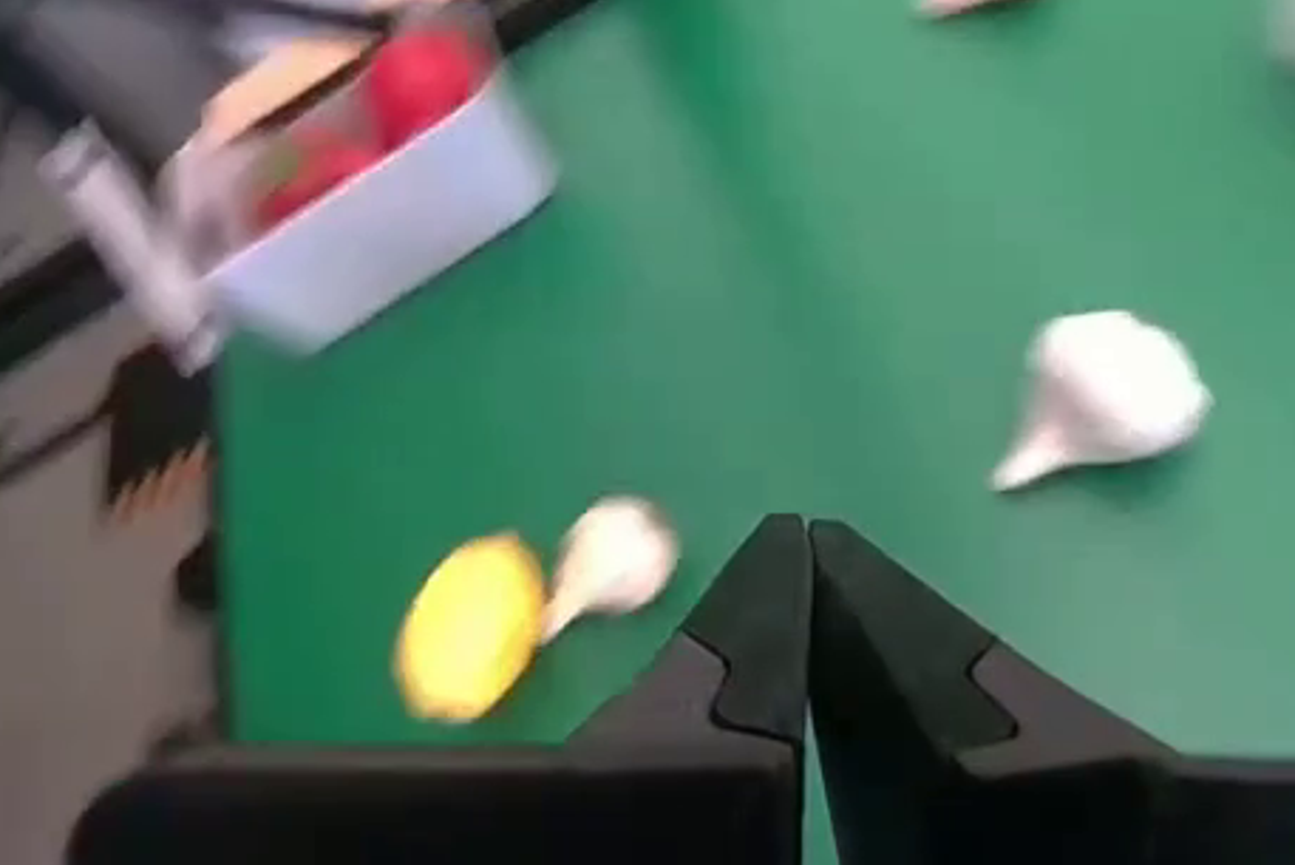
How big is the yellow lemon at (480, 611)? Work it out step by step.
Physical size: about 7.5 cm
Opposite edges: (428, 716), (517, 539)
Apparent size = sqrt((517 - 428)^2 + (716 - 539)^2) = 198 px
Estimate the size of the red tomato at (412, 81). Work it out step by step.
Physical size: about 6.2 cm
Opposite edges: (370, 107), (475, 44)
Apparent size = sqrt((475 - 370)^2 + (107 - 44)^2) = 122 px
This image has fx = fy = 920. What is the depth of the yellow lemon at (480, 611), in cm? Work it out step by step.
Distance from the camera = focal length * physical size / apparent size = 920 * 7.5 / 198 = 34.8 cm
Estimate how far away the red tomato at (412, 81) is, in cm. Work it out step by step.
Distance from the camera = focal length * physical size / apparent size = 920 * 6.2 / 122 = 46.8 cm
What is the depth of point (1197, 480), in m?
0.322
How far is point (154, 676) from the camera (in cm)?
157.9
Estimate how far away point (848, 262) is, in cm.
42.5
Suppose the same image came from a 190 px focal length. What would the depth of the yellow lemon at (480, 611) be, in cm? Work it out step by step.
Distance from the camera = focal length * physical size / apparent size = 190 * 7.5 / 198 = 7.2 cm
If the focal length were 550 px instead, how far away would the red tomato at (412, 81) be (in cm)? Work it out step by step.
Distance from the camera = focal length * physical size / apparent size = 550 * 6.2 / 122 = 28.0 cm
